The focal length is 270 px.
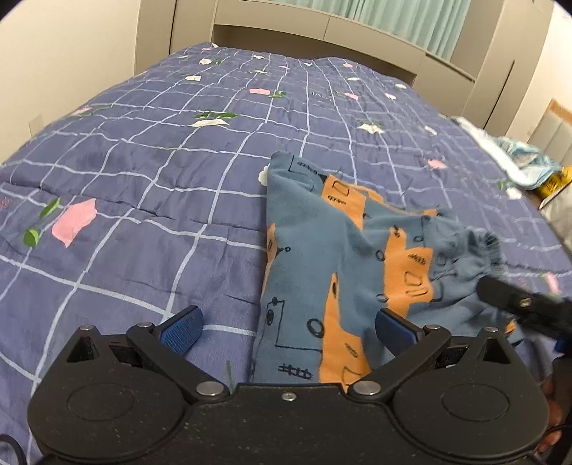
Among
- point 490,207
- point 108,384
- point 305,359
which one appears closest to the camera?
point 108,384

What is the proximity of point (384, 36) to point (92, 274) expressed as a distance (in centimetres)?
190.5

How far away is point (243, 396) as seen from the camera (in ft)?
0.188

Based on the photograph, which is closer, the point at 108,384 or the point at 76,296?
the point at 108,384

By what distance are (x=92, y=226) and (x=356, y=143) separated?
369mm

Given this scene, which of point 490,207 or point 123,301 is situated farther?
point 490,207

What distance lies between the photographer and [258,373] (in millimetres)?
112

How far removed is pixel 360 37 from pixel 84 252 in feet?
6.022

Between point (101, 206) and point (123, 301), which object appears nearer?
point (123, 301)

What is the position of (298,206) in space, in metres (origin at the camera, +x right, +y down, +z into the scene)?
(0.006, -0.029, 0.189)

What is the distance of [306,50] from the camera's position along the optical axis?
1.440 metres

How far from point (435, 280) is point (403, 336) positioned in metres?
0.090

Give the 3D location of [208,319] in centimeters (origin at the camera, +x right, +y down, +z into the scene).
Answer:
(-4.7, 4.2, 14.6)

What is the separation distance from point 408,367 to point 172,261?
0.495 ft

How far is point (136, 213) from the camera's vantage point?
7.49 inches

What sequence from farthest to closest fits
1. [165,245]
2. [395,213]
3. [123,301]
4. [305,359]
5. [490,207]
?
[490,207] > [395,213] > [165,245] > [123,301] > [305,359]

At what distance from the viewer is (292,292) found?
0.140 metres

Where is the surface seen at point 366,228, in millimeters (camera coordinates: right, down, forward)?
(63, -15, 214)

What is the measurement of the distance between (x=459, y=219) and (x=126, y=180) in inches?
14.68

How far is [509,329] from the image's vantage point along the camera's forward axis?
0.492 feet

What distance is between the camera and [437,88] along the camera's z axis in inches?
57.02

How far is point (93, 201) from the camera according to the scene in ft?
0.611

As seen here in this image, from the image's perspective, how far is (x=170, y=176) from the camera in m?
0.233
